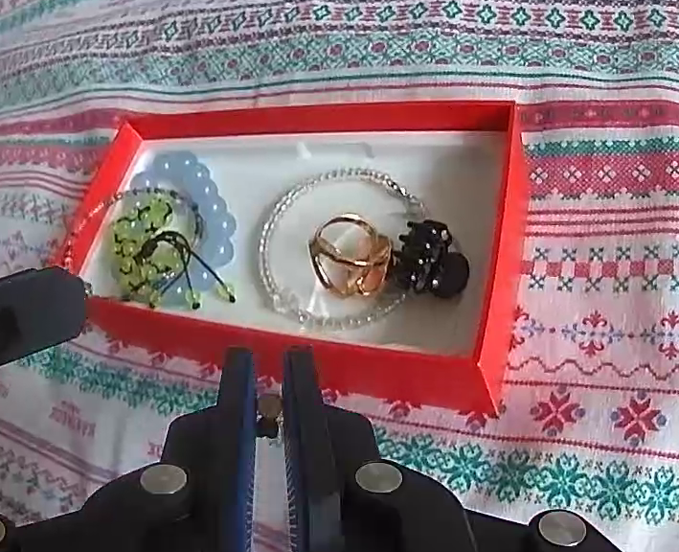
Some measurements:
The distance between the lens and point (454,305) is 18.5 centimeters.
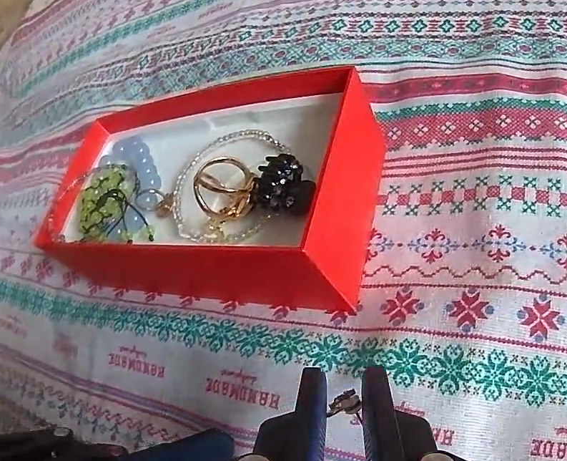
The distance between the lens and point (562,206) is 15.9 centimeters.
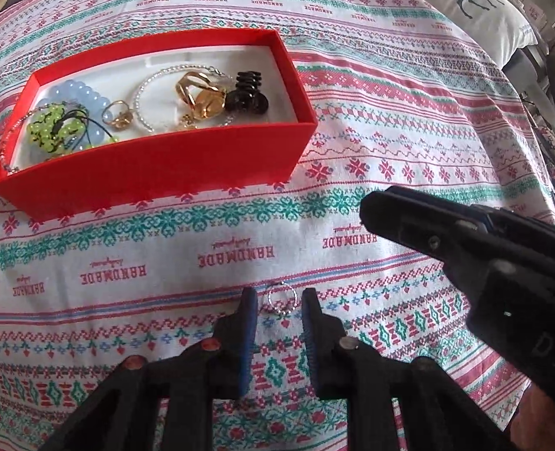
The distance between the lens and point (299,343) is 12.6 centimeters.
